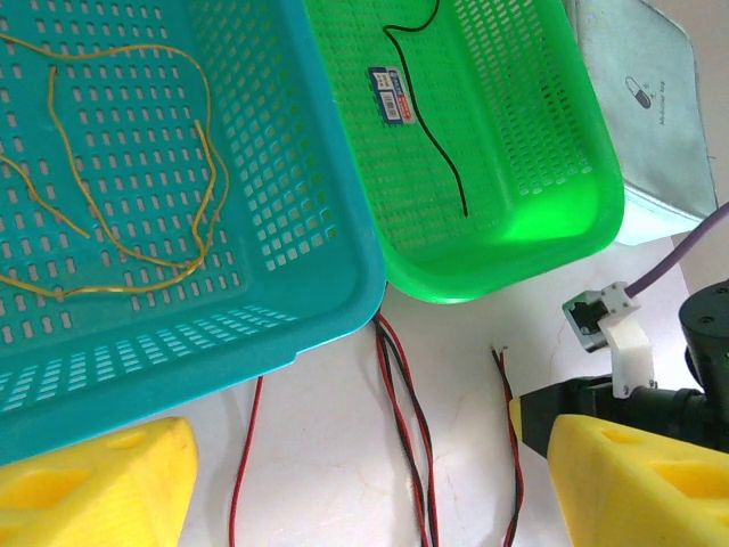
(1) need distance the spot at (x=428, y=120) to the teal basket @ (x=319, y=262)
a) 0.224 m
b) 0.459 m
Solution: a
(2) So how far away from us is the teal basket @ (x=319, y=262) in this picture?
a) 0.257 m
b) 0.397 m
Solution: a
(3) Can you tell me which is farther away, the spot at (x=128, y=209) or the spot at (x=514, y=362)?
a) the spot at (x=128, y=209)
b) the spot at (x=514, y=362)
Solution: b
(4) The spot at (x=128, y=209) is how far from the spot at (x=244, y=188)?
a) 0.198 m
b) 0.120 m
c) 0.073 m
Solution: c
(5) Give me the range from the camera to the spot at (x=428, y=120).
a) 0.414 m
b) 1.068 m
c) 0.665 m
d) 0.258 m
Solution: a
